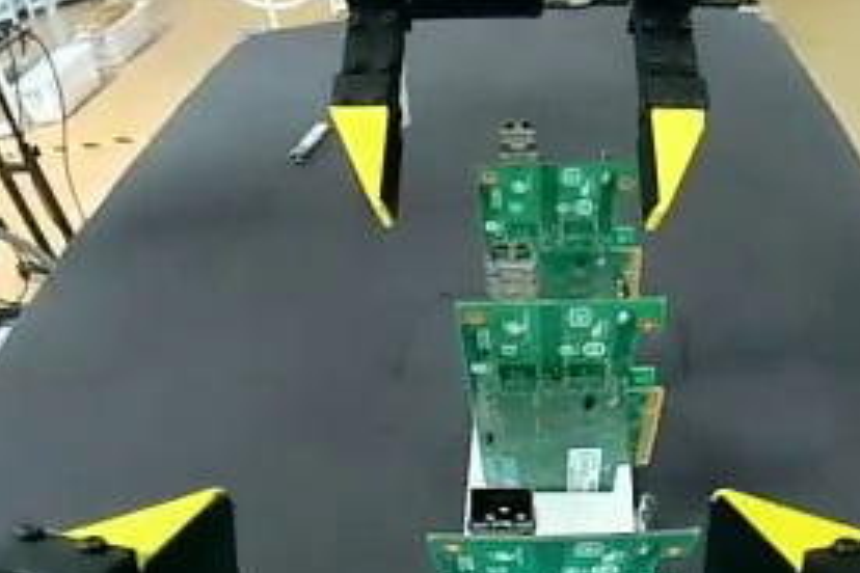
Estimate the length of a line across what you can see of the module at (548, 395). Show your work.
Real span ≈ 6.8 cm
Edges: (472, 395), (662, 395)
Span in pixels = 662 - 472 = 190 px
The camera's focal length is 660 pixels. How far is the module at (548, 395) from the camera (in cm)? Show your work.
Depth = focal length · real span / span in pixels = 660 · 6.8 / 190 = 23.6 cm
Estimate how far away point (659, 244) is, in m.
0.435
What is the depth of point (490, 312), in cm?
20.1
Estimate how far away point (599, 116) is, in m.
0.562
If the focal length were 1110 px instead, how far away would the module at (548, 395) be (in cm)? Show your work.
Depth = focal length · real span / span in pixels = 1110 · 6.8 / 190 = 39.7 cm
